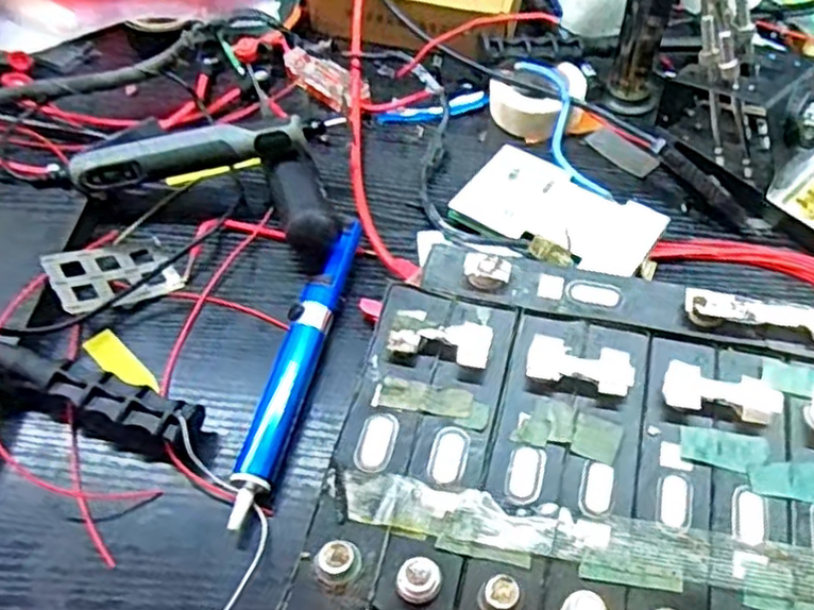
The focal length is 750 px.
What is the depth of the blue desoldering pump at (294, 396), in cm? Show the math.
Edge pixels: (349, 226), (233, 532)
Real size ≈ 17.5 cm
Apparent size = √((349 - 233)² + (532 - 226)²) = 327 px
Depth = focal length · real size / apparent size = 750 · 17.5 / 327 = 40.1 cm
